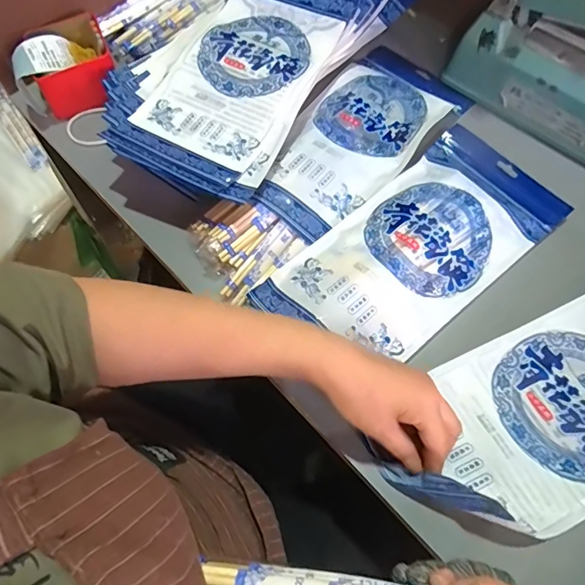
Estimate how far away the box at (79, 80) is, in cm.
58.8
